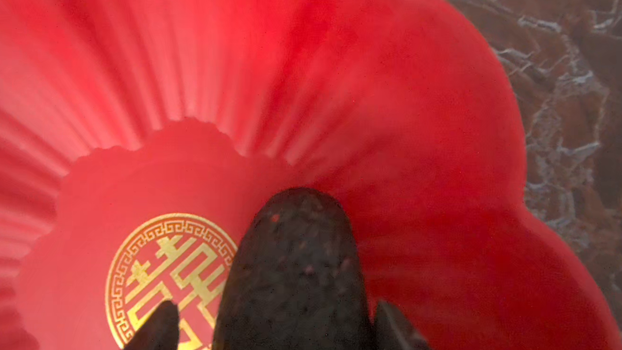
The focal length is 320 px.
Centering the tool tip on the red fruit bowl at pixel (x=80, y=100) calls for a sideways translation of 0.075 m left.
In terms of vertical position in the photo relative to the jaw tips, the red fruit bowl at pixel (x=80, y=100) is further up.
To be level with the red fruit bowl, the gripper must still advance 0.060 m.
